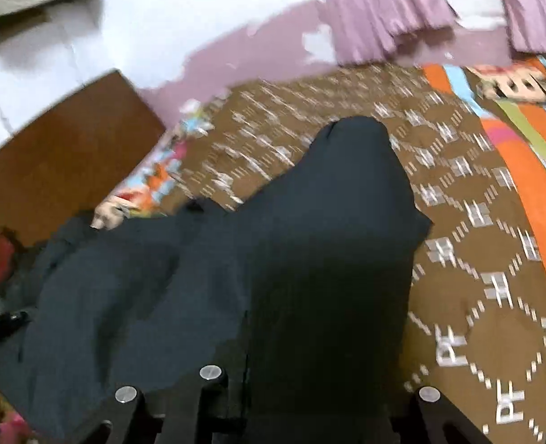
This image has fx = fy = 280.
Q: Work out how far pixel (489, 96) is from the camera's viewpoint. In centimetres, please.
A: 55.0
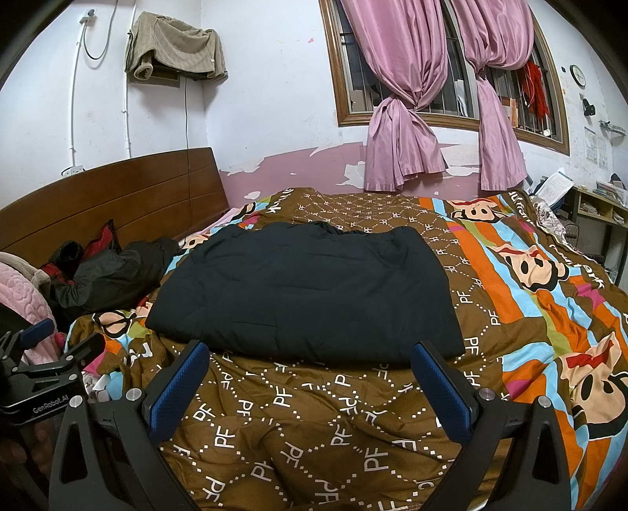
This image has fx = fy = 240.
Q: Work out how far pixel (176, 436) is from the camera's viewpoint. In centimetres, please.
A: 21.7
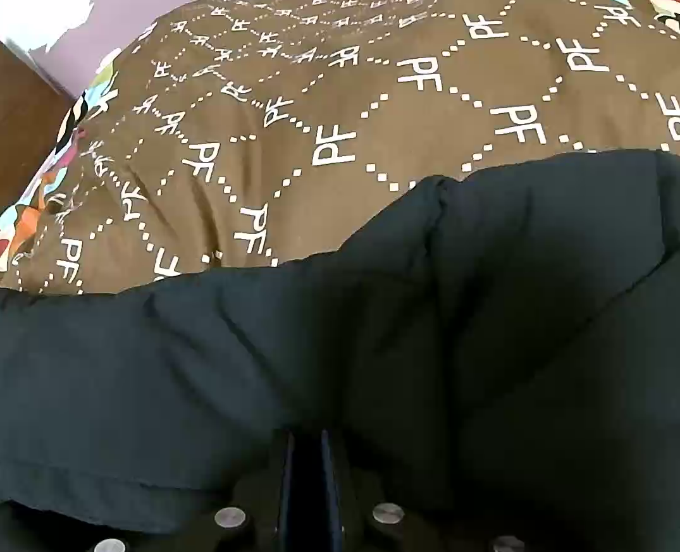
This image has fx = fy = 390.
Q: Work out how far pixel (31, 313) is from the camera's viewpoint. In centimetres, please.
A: 15.6
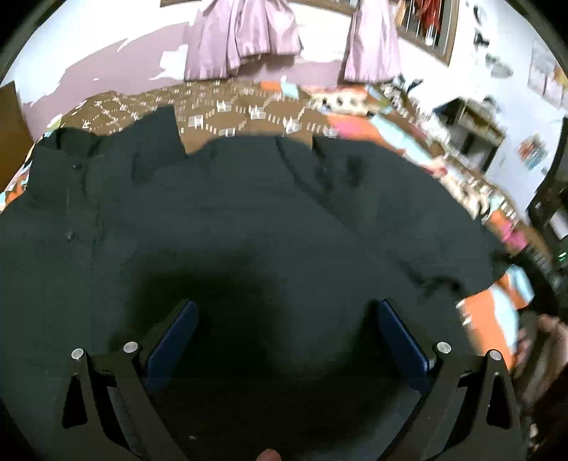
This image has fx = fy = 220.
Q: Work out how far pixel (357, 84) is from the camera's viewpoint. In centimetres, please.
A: 87.0
